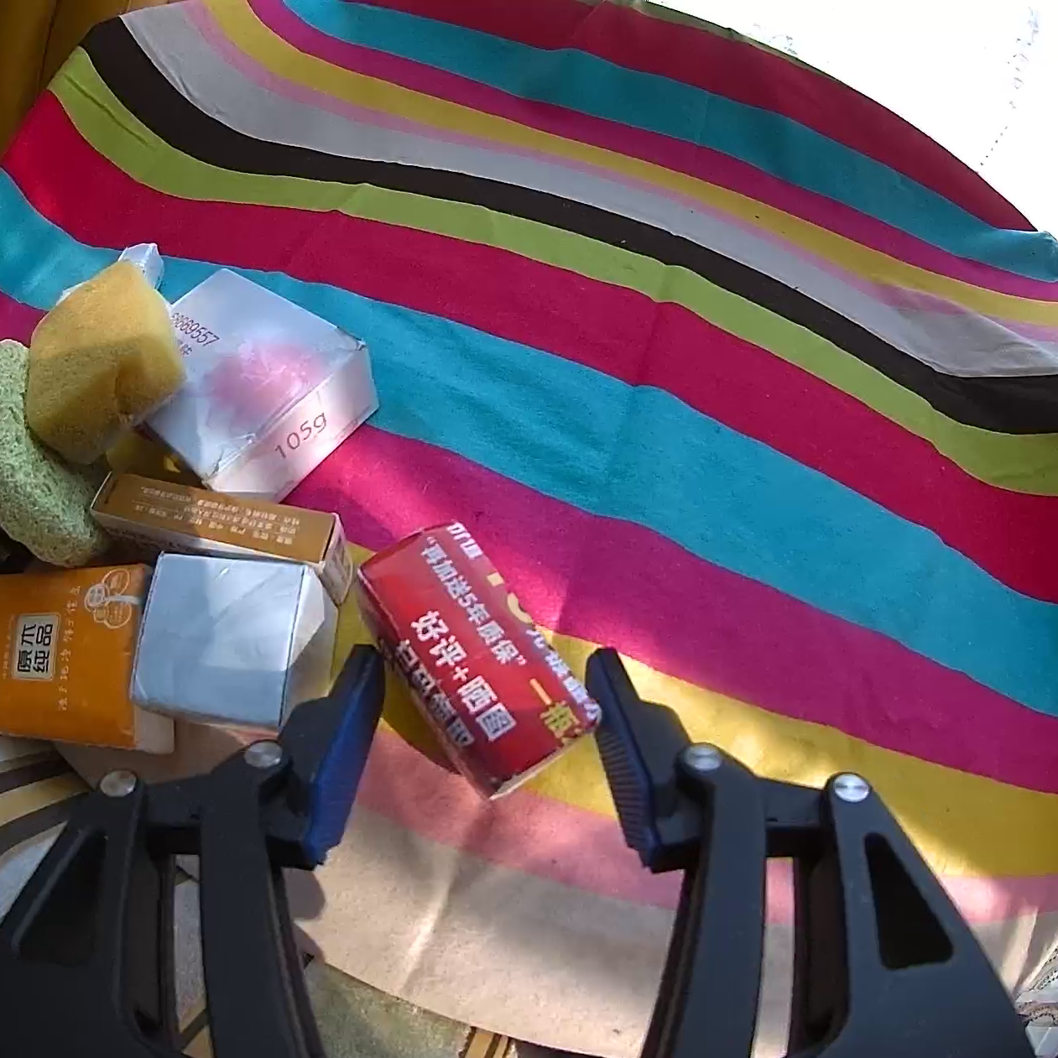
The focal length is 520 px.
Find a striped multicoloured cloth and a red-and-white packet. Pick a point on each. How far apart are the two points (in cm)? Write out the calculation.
Striped multicoloured cloth: at (779, 414), depth ≈ 19.5 cm
Red-and-white packet: at (499, 698), depth ≈ 9.6 cm
Offset across the image ≈ 14.8 cm
Depth offset = 19.5 − 9.6 = 9.9 cm
Straight-line distance = √(offset across the image² + depth offset²) = √(14.8² + 9.9²) = 17.8 cm
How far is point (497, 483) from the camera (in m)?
0.167
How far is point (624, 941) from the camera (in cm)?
10.2
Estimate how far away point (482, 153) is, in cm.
30.5
